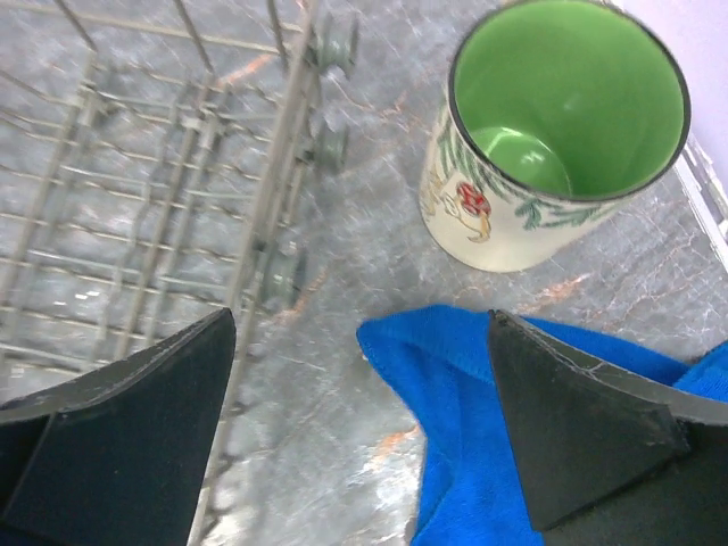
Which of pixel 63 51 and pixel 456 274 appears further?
pixel 63 51

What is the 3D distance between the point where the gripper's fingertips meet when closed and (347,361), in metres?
0.122

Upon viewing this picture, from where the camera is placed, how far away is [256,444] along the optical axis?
0.835 feet

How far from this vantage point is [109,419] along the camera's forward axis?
0.251 ft

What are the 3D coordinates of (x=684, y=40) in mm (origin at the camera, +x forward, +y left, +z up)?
(315, -229, 168)

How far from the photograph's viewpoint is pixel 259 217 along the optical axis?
19.7 centimetres

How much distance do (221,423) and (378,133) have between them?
8.27 inches

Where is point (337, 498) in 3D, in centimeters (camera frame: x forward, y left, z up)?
(24.8, 1.5, -12.6)

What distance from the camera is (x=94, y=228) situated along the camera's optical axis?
28.7 centimetres

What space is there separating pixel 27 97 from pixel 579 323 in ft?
1.326

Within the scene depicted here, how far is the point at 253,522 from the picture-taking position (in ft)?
0.802

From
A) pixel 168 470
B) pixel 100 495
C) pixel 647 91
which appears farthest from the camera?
pixel 647 91

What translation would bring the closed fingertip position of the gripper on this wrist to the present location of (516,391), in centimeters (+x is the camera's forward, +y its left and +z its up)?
(-2.9, -4.4, -1.5)

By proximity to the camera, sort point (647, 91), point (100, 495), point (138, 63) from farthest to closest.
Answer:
point (138, 63) > point (647, 91) > point (100, 495)

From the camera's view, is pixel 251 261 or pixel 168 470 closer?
pixel 168 470

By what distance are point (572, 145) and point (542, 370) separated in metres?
0.199

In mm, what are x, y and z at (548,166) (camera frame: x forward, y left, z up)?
(281, -118, 69)

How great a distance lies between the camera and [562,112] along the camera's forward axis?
0.246m

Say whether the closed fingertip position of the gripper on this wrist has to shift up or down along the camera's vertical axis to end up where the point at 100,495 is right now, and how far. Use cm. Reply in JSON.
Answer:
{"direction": "down", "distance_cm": 2.0}

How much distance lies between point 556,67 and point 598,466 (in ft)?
0.673

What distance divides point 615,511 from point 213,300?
24.2 centimetres

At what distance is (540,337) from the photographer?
11.8cm

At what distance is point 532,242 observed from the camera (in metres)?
0.219

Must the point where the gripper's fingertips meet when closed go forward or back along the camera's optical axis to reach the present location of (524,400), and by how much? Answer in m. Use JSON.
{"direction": "back", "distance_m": 0.035}

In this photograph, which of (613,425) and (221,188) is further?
(221,188)

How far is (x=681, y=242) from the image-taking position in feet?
0.935

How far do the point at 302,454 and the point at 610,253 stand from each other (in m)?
0.228
